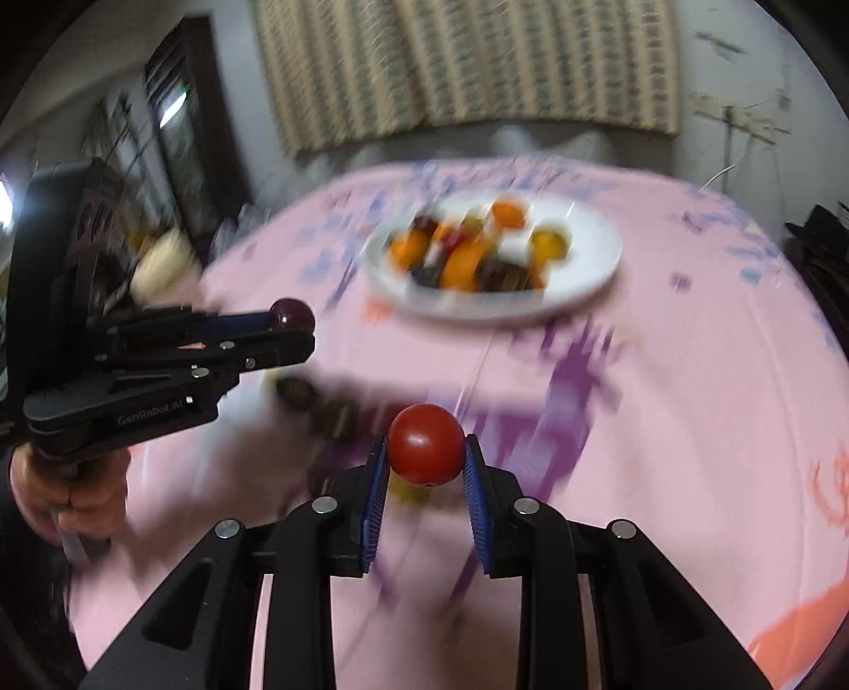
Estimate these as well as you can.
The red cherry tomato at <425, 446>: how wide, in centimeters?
2.7 cm

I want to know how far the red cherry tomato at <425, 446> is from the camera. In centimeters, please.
10.8 cm

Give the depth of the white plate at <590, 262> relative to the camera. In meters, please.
0.269 m

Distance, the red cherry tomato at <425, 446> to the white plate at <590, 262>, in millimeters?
254 mm

